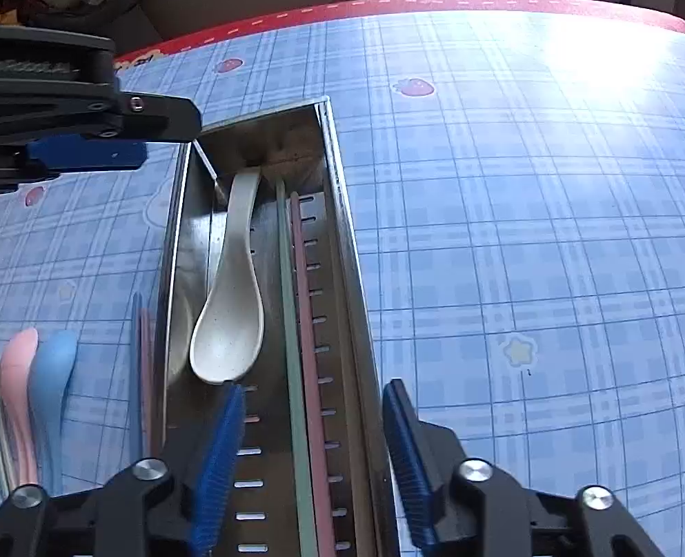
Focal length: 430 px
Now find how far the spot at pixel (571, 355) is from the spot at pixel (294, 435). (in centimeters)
13.8 cm
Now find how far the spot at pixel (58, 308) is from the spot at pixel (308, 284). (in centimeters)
18.0 cm
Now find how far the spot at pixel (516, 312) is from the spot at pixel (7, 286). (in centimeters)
36.6 cm
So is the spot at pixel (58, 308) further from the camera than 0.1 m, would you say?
yes
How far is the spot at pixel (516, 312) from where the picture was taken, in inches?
7.9 in
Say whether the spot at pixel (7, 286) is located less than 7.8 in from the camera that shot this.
no
